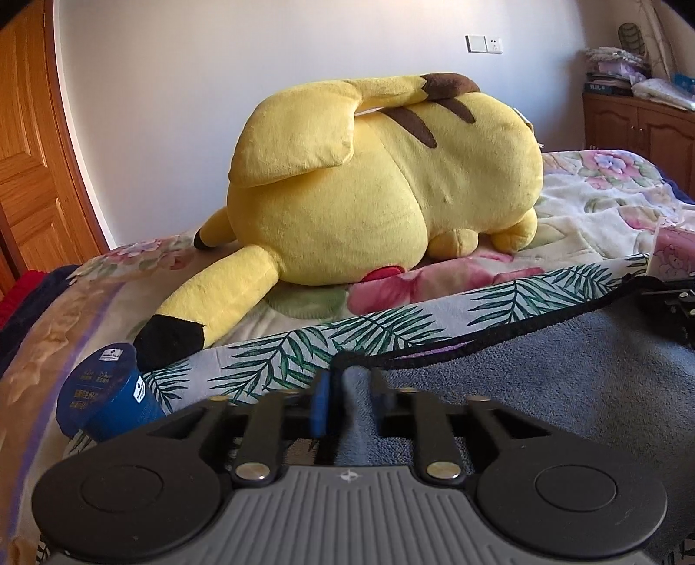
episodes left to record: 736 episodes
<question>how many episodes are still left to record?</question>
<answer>736 episodes</answer>
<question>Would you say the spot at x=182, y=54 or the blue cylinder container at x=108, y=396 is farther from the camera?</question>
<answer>the spot at x=182, y=54</answer>
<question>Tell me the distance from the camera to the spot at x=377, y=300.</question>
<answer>30.6 cm</answer>
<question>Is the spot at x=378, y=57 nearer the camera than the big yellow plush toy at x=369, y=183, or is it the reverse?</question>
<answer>the big yellow plush toy at x=369, y=183</answer>
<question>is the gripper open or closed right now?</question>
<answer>the gripper is open, with a gap between its jaws.</answer>
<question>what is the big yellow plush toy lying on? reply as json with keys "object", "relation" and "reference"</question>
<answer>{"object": "big yellow plush toy", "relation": "on", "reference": "floral bedding"}</answer>
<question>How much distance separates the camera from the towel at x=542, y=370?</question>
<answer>17.1 cm</answer>
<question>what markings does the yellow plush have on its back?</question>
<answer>it has dark brown stripes on its back.</answer>
